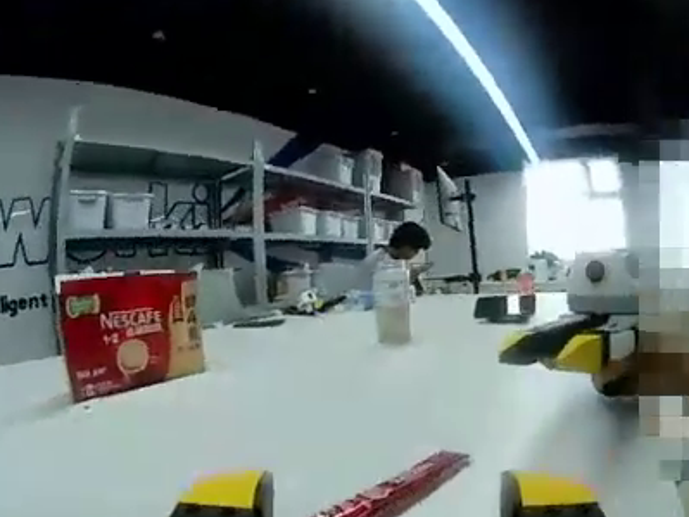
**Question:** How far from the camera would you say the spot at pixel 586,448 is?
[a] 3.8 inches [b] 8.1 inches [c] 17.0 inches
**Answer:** b

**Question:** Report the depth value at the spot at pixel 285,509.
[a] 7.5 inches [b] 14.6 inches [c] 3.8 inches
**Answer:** a

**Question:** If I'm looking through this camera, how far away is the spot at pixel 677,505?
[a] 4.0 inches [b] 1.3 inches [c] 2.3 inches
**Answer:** a

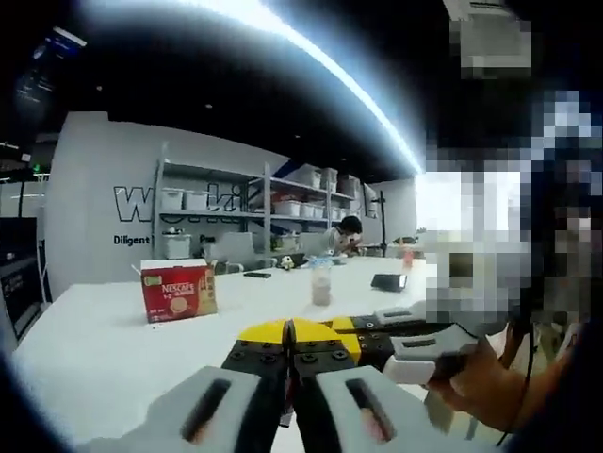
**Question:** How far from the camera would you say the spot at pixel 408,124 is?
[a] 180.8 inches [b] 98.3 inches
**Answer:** b

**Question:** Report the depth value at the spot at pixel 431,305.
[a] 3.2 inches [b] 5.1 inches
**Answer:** b

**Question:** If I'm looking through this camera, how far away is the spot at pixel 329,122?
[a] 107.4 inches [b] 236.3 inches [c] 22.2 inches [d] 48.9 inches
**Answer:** a

